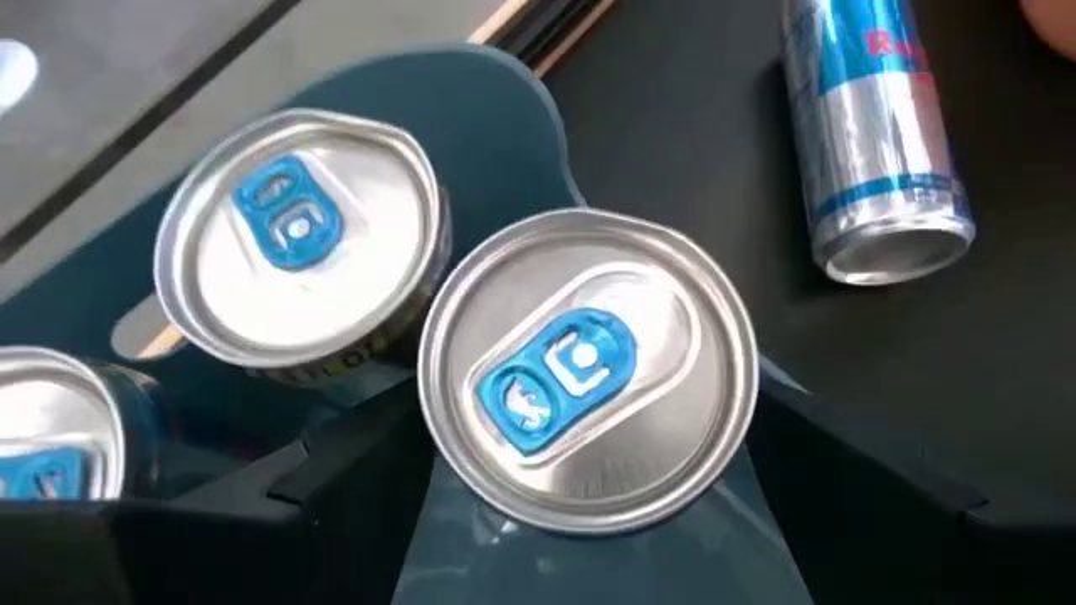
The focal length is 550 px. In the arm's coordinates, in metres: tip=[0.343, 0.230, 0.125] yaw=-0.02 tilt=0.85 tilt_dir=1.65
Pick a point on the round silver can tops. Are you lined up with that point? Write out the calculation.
Round silver can tops: at (584, 378)
Spot straight below the gripper: (593, 402)
Offset right in the image ≈ -0.001 m
Offset up in the image ≈ -0.006 m (measured in the arm's xy plane; from this camera angle, the point appears above the landing spot)
Image right, in the arm's axes = (cos(yaw), sin(yaw)) = (cos(-0.02), sin(-0.02)) = (1.000, -0.020)
Image up, in the arm's axes = (-sin(yaw), cos(yaw)) = (0.020, 1.000)
Move = offset right * image right + offset up * image up = -0.001 * (1.000, -0.020) + (-0.006) * (0.020, 1.000) = (-0.001, -0.006) m
Goal = tip + move = (0.343, 0.230) + (-0.001, -0.006) = (0.342, 0.224) m
Distance to move = sqrt((-0.001)^2 + (-0.006)^2) = 0.006 m
Lined up (within 0.02 m)? 0.006 < 0.02, so yes
